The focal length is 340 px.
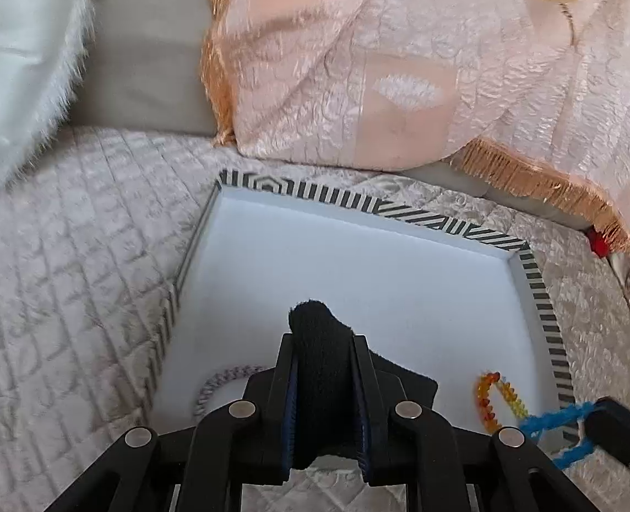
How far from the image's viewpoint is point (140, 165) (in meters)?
0.335

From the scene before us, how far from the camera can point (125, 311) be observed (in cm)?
22.7

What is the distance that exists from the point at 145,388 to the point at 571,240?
59.6cm

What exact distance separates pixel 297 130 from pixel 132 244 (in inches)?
8.13

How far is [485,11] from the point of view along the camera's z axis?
10.38 inches

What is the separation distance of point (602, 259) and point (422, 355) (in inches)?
19.08

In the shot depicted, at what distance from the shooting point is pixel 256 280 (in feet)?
0.871

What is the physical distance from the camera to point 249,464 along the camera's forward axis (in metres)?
0.061

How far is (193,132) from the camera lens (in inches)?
15.84

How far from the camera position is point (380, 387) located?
90 millimetres

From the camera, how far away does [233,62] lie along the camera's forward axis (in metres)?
0.303

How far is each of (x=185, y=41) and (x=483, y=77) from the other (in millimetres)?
335

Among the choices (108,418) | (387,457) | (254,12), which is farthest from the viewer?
(254,12)

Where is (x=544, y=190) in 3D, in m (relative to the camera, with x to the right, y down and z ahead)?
(0.313, -0.092, 0.382)

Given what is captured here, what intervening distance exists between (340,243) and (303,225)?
1.48 inches

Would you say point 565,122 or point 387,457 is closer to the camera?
point 387,457

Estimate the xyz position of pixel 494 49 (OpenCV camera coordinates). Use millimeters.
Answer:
(190, -223, 277)

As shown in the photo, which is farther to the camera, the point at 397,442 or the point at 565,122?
the point at 565,122

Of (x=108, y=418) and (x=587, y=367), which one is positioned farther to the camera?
(x=587, y=367)

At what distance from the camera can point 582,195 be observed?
1.207ft

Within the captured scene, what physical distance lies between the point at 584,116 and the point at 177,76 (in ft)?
1.676

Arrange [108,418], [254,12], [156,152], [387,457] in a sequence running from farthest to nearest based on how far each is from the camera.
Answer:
[156,152] → [254,12] → [108,418] → [387,457]

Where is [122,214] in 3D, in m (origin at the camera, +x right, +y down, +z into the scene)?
(-0.182, -0.040, 0.284)
